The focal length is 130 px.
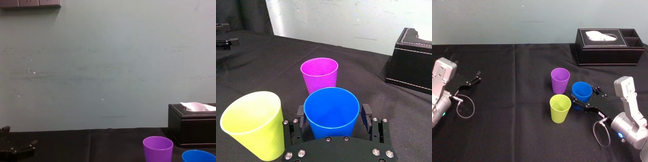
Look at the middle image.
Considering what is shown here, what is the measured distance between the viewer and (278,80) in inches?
13.34

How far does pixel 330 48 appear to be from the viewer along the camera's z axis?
48.6 cm

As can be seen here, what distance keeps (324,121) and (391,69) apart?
193 mm

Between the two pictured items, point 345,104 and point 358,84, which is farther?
point 358,84

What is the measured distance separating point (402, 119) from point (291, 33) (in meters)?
0.94

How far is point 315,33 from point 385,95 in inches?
27.61

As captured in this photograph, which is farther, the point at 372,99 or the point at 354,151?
the point at 372,99

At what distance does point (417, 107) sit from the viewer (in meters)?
0.24

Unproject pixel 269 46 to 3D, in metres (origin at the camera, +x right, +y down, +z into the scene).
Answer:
(-0.228, -0.149, 0.538)

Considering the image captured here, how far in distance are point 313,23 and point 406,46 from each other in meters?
0.68

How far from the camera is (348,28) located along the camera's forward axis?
0.72 meters

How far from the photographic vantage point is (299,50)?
1.602 feet

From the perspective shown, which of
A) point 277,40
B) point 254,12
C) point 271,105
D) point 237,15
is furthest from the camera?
point 254,12

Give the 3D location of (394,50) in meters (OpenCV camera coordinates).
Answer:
(0.140, -0.065, 0.266)

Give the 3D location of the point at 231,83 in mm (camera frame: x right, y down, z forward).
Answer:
(-241, 2, 337)

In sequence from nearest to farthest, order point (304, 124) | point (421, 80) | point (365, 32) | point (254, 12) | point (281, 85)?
1. point (304, 124)
2. point (421, 80)
3. point (281, 85)
4. point (365, 32)
5. point (254, 12)

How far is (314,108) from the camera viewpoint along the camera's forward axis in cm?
18.4

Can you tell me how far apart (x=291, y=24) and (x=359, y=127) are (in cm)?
89.5

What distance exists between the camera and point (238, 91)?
0.31m

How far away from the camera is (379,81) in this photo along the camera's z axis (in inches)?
12.35

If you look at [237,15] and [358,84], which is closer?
[358,84]

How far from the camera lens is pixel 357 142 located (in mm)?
120

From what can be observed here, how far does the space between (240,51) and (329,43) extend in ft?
1.63
